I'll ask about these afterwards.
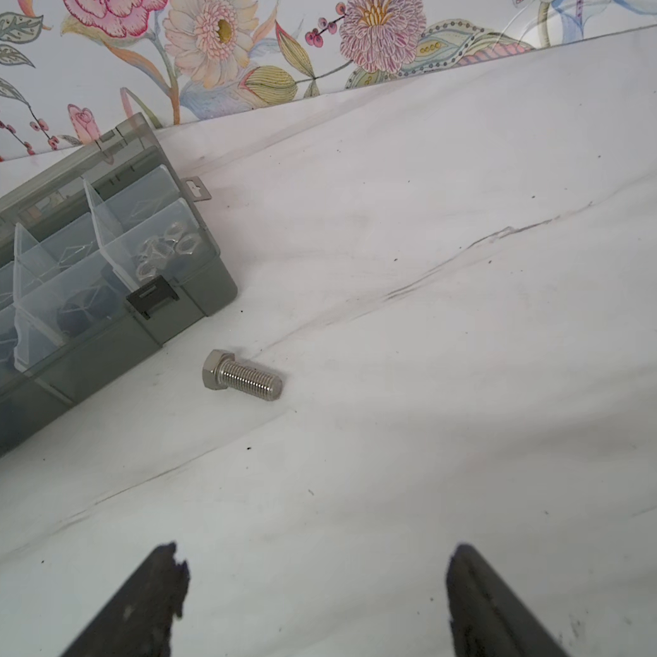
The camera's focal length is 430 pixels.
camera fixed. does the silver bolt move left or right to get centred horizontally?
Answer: Right
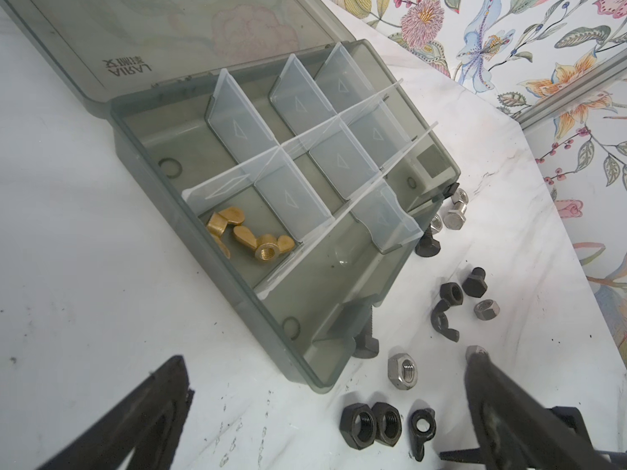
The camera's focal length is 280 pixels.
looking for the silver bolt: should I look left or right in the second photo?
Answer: Right
